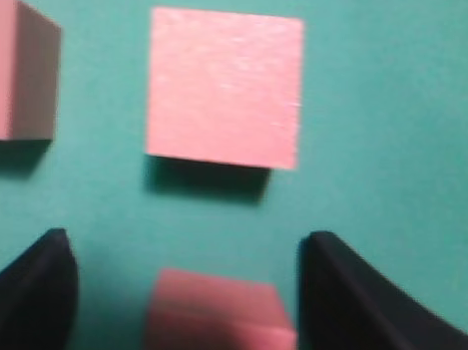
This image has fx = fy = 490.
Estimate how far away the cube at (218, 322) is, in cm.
9.9
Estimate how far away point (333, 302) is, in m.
0.10
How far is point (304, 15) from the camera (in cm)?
12.4
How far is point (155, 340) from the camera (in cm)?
9.7
